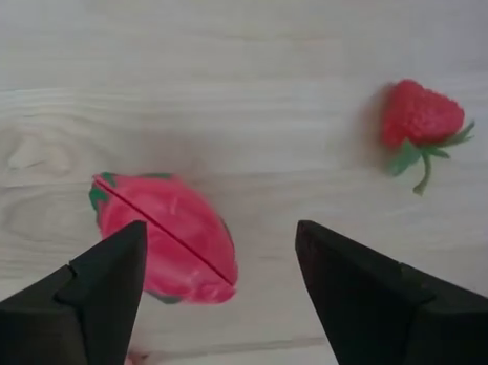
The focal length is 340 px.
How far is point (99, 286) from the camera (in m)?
0.067
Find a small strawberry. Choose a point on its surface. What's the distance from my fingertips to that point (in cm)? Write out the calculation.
Where the fingertips would meet: at (225, 238), depth ≈ 11.0 cm
Small strawberry: at (423, 119), depth ≈ 15.6 cm
Ahead = object depth − fingertip depth = 15.6 − 11.0 = 4.6 cm
Right of the fingertips ≈ 9.6 cm
Down from the fingertips ≈ -4.7 cm
Straight-line distance = √(ahead² + right² + down²) = √(4.6² + 9.6² + (-4.7)²) = 11.6 cm
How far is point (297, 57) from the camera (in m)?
0.170
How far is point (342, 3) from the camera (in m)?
0.168
